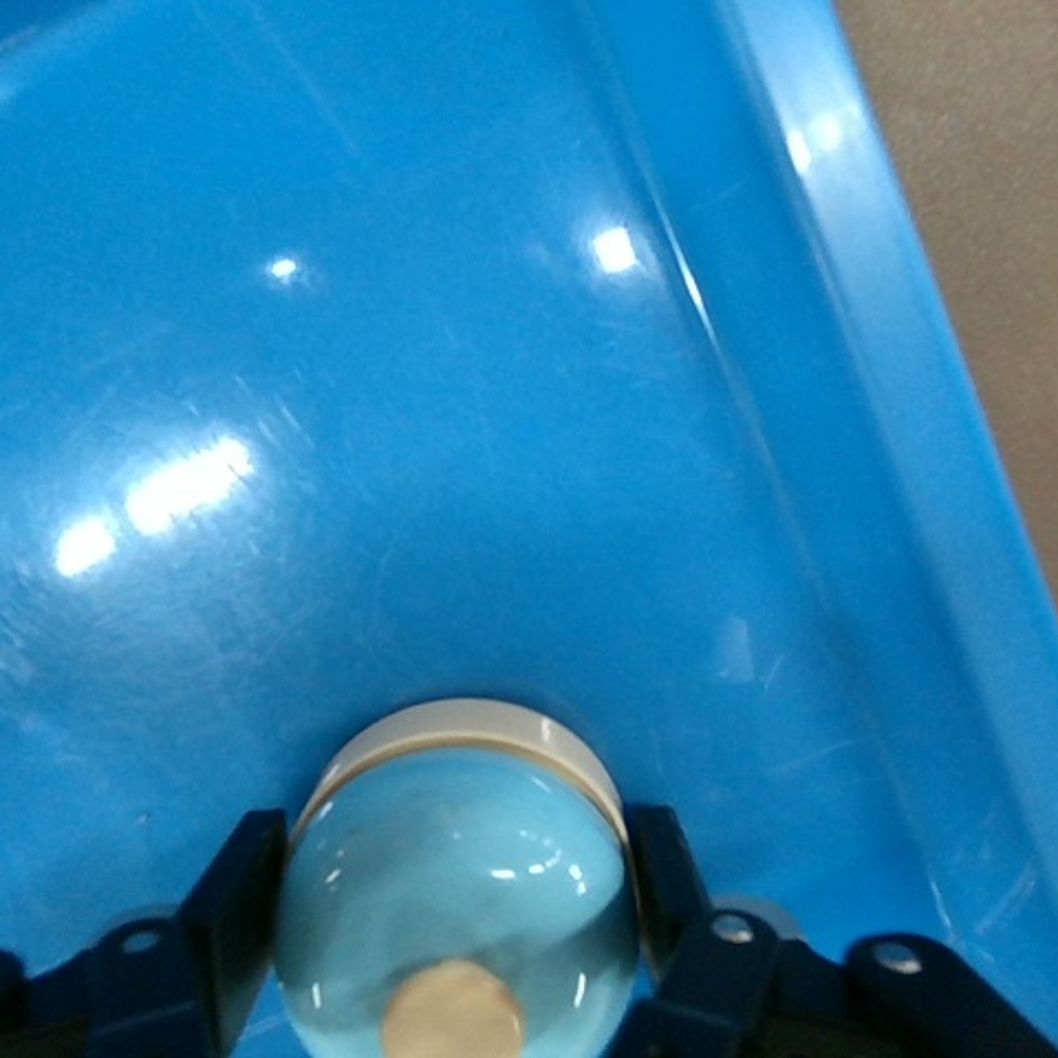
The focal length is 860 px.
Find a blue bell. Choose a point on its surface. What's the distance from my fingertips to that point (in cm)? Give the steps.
Where the fingertips would meet: pixel (457, 843), depth ≈ 16.4 cm
Blue bell: pixel (459, 882), depth ≈ 12.2 cm
Ahead = object depth - fingertip depth = 12.2 - 16.4 = -4.2 cm
Right of the fingertips ≈ 0.3 cm
Down from the fingertips ≈ -0.9 cm
Straight-line distance = √(ahead² + right² + down²) = √((-4.2)² + 0.3² + (-0.9)²) = 4.3 cm
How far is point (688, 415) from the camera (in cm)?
14.4
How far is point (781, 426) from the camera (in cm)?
13.7
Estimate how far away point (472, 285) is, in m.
0.14
